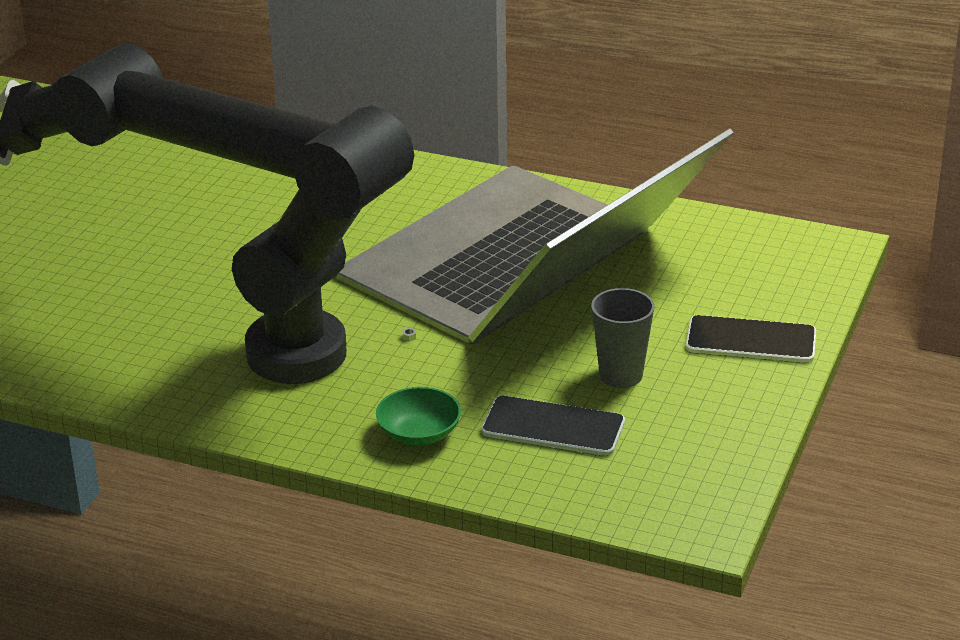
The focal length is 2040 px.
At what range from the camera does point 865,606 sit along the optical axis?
10.401 ft

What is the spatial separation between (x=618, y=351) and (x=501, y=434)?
0.556 feet

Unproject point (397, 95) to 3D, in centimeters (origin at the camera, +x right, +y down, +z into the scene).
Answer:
(-15.8, -43.1, 391.6)

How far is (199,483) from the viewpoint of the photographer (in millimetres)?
3453

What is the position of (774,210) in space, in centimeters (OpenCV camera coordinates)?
(60.0, -22.3, 416.3)

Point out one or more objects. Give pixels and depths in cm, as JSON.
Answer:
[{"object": "cup", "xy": [622, 335], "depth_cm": 231.8}, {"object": "phone", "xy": [751, 338], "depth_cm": 243.5}]

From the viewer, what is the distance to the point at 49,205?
2.738 m

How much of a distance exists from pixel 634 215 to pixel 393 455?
45.3 cm

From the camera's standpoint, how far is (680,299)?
2.522 metres

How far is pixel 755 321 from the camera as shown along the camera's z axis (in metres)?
2.465

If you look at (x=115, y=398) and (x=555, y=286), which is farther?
(x=555, y=286)

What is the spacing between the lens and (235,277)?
235.0cm

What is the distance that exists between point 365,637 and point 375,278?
792mm

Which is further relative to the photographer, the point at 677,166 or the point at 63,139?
the point at 63,139

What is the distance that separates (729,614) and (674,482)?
0.994 metres

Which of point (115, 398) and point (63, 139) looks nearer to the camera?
point (115, 398)

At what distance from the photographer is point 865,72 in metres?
4.604

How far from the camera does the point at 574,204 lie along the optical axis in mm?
2693
